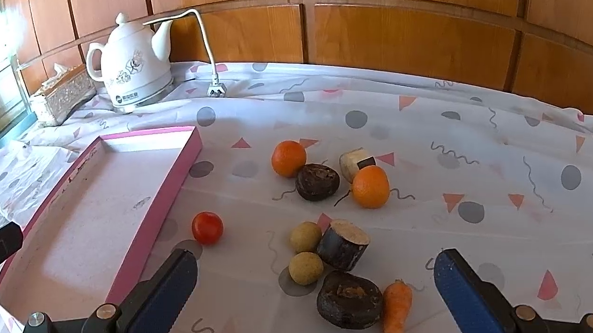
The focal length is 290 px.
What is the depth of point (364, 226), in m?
0.262
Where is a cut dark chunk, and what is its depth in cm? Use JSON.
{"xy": [343, 243], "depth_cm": 20.7}
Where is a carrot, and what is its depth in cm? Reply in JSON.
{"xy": [396, 314], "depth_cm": 17.5}
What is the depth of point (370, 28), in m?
0.459
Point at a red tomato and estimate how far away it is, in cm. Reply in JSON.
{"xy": [207, 228], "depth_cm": 23.5}
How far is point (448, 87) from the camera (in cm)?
46.3
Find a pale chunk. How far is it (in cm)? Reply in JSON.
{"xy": [357, 162], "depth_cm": 29.5}
